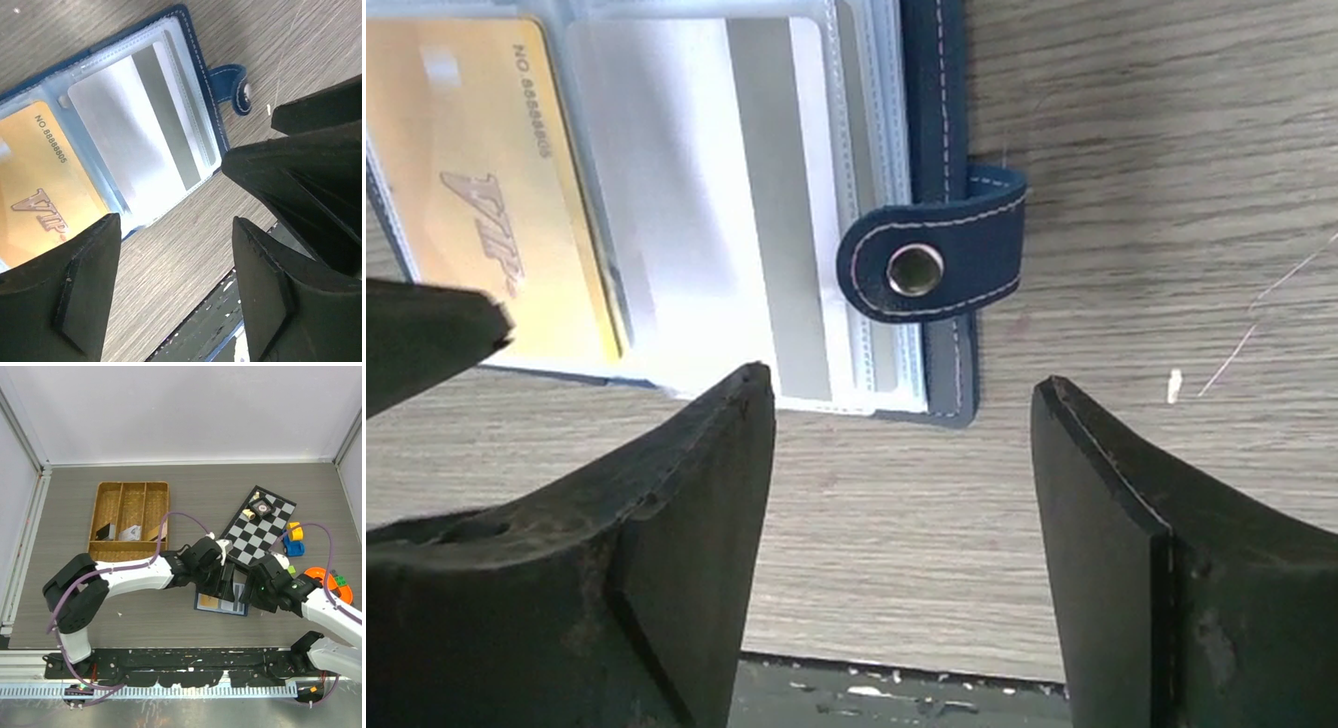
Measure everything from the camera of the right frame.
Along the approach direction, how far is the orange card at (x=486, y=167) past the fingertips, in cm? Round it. about 6 cm
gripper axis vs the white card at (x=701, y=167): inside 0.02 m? no
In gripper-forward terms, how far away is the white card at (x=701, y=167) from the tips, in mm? about 48 mm
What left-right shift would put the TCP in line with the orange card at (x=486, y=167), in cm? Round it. left: 10 cm
